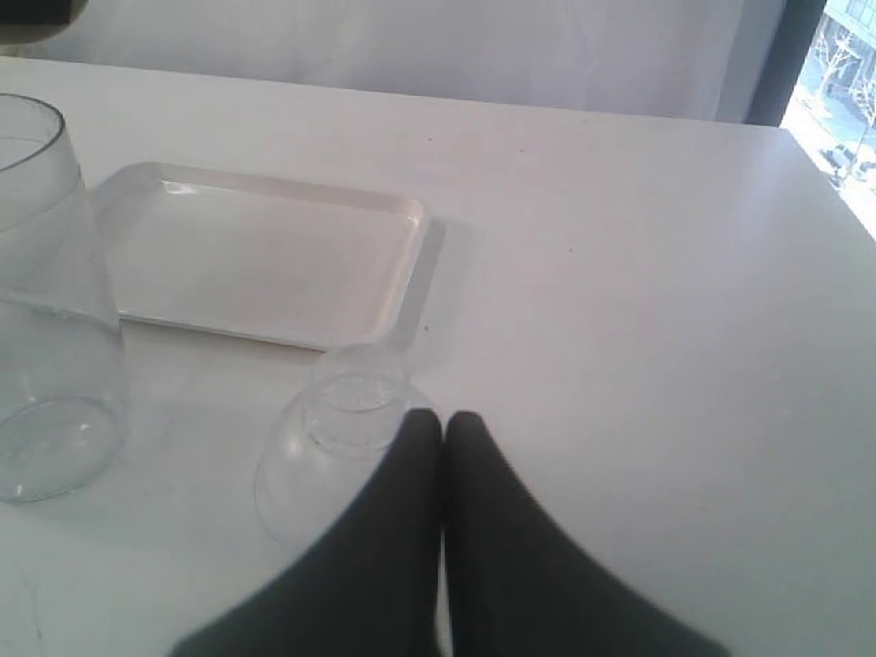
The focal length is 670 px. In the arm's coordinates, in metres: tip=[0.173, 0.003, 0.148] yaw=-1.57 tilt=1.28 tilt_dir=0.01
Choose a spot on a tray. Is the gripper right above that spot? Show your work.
Tray: pixel (278, 260)
Spot straight below the gripper: below the image
Offset right in the image ~ -0.105 m
Offset up in the image ~ 0.306 m
Image right, in the arm's axes = (cos(yaw), sin(yaw)) = (cos(-1.57), sin(-1.57)) = (0.001, -1.000)
Image up, in the arm's axes = (-sin(yaw), cos(yaw)) = (1.000, 0.001)
Move = offset right * image right + offset up * image up = -0.105 * (0.001, -1.000) + 0.306 * (1.000, 0.001) = (0.306, 0.105) m
Goal = tip + move = (0.173, 0.003) + (0.306, 0.105) = (0.479, 0.108) m
Length of the move = sqrt(0.306**2 + 0.105**2) = 0.324 m
Lined up (within 0.02 m)? 0.324 >= 0.02, so no
